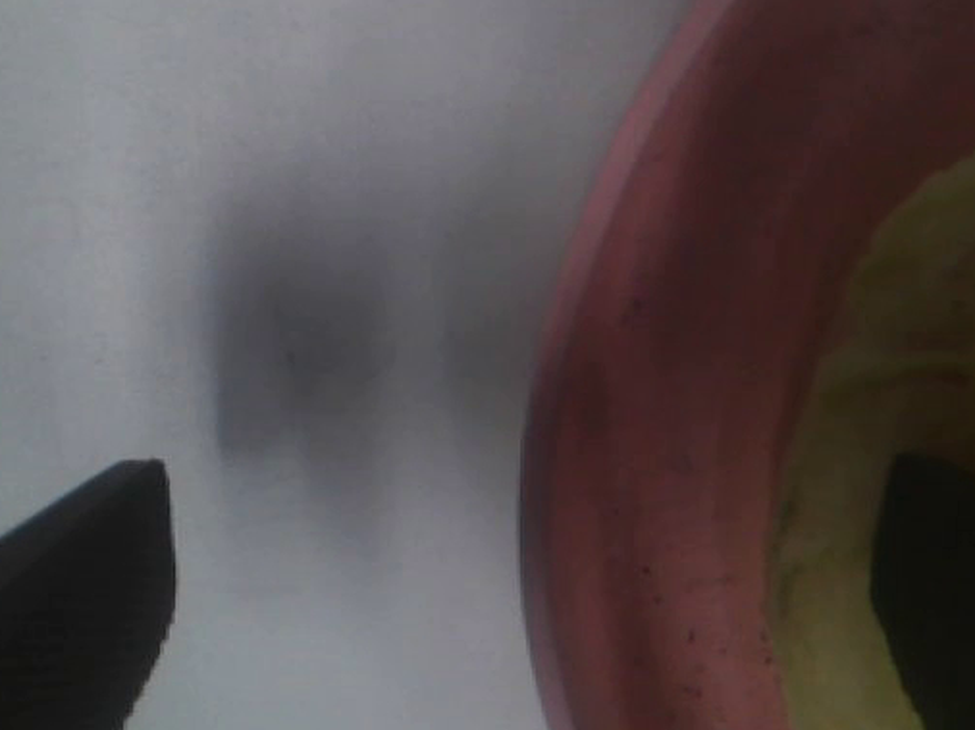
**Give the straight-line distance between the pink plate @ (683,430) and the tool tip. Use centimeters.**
2.4 cm

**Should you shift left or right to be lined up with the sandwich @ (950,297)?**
Right

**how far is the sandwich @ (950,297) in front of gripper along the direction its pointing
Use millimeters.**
7 mm

